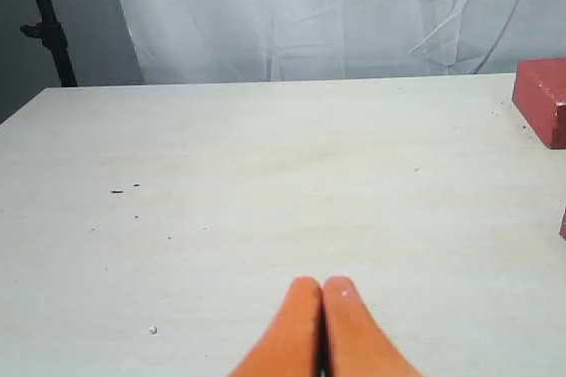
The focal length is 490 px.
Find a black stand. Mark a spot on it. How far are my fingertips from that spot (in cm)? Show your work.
Where the fingertips would meet: at (323, 316), depth ≈ 12.0 cm
Black stand: at (48, 30), depth ≈ 67.7 cm
Ahead = object depth - fingertip depth = 67.7 - 12.0 = 55.7 cm
Right of the fingertips ≈ -36.3 cm
Down from the fingertips ≈ -24.0 cm
Straight-line distance = sqrt(ahead^2 + right^2 + down^2) = sqrt(55.7^2 + (-36.3)^2 + (-24.0)^2) = 70.7 cm
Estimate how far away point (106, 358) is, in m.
0.31
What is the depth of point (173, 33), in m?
0.68
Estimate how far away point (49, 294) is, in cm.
36.0
